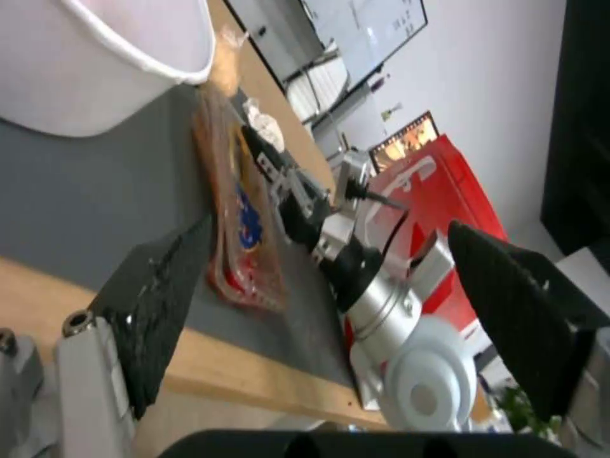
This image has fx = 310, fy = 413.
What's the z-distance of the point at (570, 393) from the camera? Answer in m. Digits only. 0.073
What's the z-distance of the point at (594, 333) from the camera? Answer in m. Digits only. 0.068
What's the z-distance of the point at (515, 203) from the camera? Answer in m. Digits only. 4.921
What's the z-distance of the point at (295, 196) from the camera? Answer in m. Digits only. 0.321
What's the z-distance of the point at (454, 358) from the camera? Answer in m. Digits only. 0.290
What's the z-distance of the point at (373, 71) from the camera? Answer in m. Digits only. 3.418
